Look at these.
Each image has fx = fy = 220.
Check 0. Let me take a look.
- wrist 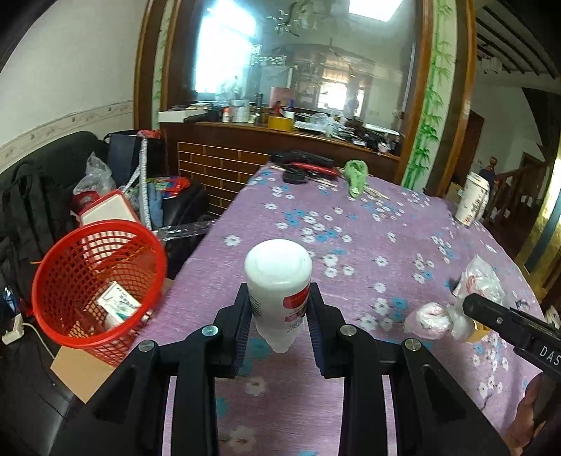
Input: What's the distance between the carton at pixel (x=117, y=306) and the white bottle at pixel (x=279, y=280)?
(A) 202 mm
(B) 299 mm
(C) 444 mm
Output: B
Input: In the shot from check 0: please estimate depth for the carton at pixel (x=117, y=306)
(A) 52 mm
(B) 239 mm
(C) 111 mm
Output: B
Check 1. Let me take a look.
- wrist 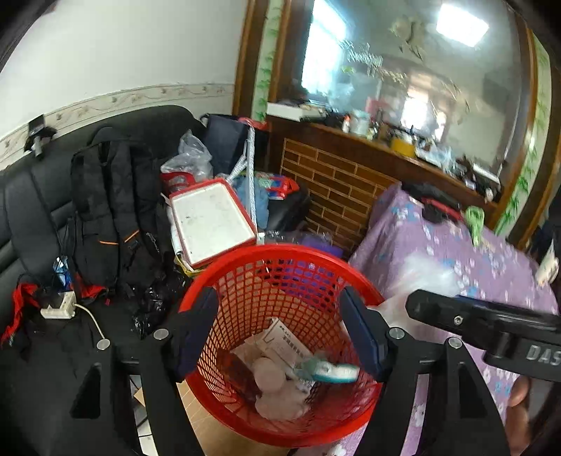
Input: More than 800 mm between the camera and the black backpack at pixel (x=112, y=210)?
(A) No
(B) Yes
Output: A
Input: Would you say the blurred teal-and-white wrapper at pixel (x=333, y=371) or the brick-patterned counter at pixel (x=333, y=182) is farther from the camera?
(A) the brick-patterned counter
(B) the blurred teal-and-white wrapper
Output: A
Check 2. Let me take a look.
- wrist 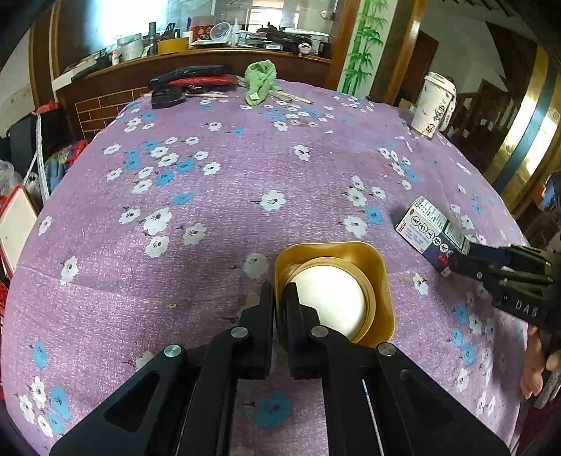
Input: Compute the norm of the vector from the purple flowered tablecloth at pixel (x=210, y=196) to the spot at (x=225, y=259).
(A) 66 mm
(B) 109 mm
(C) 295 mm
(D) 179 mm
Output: A
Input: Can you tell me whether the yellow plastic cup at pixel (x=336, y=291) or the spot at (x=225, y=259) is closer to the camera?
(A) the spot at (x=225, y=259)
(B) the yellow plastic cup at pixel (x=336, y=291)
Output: B
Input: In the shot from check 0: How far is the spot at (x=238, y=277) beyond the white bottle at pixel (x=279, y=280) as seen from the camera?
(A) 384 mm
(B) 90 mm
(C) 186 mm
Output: C
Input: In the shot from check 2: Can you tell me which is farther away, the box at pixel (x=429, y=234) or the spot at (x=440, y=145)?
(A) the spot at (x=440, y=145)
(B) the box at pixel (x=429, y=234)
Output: A
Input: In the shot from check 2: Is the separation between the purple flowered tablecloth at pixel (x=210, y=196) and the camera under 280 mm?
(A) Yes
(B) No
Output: A
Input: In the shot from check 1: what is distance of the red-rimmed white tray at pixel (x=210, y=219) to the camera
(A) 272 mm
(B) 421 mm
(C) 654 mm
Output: C
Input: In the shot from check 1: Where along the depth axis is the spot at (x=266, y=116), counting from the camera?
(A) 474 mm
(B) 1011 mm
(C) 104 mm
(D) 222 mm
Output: B
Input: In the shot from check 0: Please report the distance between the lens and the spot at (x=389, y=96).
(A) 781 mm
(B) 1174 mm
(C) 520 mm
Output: A
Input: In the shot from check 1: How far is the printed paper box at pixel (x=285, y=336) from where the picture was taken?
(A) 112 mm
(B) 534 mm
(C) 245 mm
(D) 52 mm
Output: C
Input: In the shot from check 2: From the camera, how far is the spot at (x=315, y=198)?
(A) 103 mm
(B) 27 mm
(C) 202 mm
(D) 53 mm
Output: C
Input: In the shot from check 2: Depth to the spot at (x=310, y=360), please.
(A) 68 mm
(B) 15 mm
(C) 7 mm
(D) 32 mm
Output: A
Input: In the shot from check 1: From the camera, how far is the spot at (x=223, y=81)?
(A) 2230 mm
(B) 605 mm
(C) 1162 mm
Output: C
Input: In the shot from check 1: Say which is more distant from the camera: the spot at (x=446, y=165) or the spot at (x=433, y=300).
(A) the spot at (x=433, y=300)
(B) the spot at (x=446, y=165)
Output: B
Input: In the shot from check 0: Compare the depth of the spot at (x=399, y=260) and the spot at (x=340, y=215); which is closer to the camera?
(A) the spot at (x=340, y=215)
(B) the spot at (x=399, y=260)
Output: B
